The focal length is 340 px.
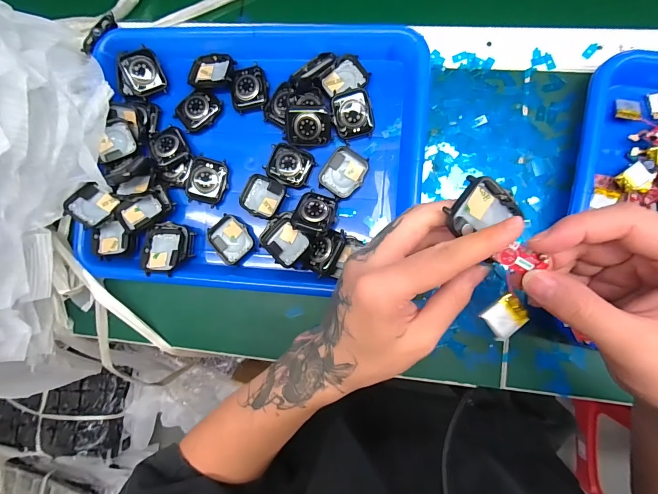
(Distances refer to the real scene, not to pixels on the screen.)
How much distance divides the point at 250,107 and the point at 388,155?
146mm

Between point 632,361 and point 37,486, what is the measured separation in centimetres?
132.8

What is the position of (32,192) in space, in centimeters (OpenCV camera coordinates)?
(-27.1, -5.0, 31.5)

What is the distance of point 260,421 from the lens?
0.252 meters

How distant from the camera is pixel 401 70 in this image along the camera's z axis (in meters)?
0.331

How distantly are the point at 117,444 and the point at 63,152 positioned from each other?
948 millimetres

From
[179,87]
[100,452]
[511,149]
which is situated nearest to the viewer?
[511,149]

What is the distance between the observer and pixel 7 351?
12.18 inches

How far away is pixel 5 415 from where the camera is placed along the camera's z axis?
0.932 m

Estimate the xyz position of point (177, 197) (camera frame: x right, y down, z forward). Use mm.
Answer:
(-156, -51, 355)

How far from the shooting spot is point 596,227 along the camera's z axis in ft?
0.551

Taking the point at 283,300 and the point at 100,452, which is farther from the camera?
the point at 100,452

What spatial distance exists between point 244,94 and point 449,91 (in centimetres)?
20.1

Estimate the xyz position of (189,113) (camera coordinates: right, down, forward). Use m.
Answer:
(-0.140, -0.133, 0.345)

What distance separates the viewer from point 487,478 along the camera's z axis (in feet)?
0.943

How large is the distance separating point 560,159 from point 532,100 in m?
0.061

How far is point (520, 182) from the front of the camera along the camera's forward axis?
32.4 centimetres

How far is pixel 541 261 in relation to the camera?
0.188 m

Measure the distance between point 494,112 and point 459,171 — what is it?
2.56 inches

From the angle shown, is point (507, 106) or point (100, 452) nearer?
point (507, 106)

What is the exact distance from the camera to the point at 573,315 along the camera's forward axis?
17.7 cm

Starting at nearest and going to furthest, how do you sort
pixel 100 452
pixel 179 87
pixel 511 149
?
1. pixel 511 149
2. pixel 179 87
3. pixel 100 452
